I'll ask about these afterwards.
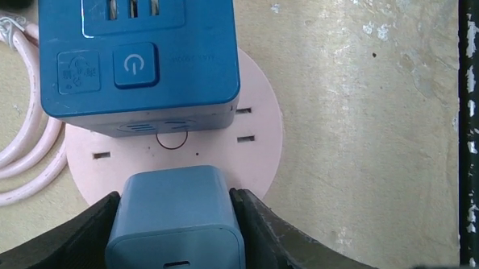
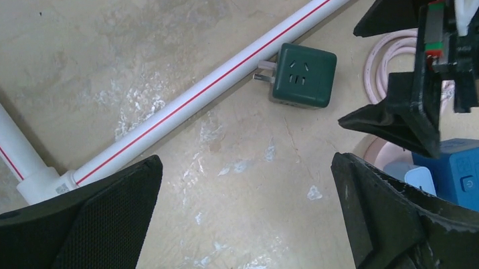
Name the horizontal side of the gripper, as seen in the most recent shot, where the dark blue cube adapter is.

right

